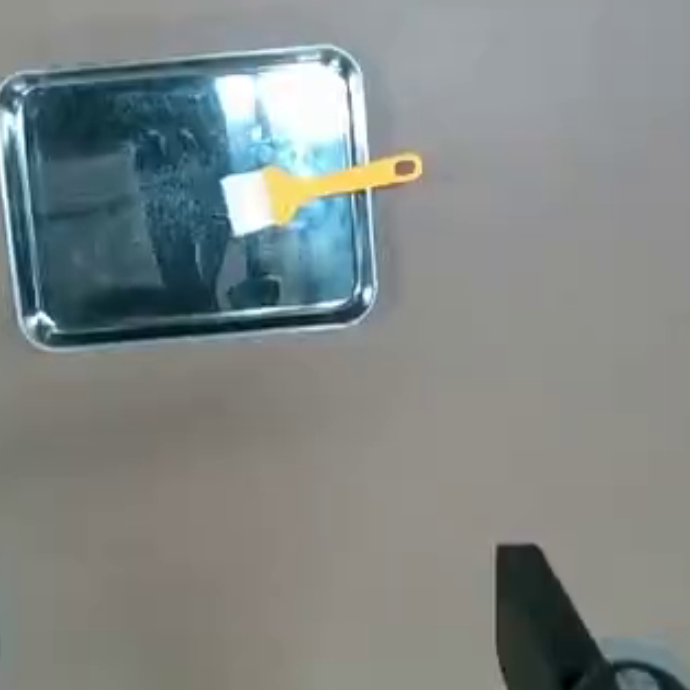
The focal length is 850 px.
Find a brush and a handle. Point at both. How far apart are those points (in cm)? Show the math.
Brush: pixel (264, 196), depth ≈ 63.1 cm
Handle: pixel (401, 168), depth ≈ 61.9 cm
Gap across the image ≈ 10.1 cm
Depth gap = 63.1 - 61.9 = 1.2 cm
Total distance = √(gap across the image² + depth gap²) = √(10.1² + 1.2²) = 10.2 cm
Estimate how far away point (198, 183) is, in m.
0.63
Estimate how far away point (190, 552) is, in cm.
66.3
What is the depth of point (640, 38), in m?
0.62
